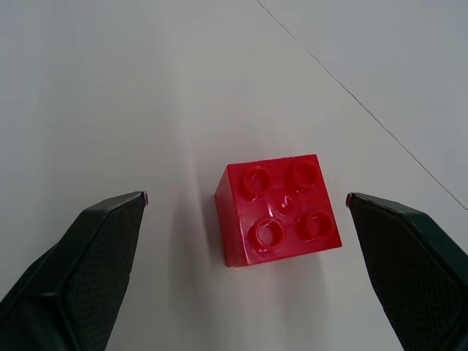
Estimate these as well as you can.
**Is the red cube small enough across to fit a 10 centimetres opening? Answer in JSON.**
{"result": true}

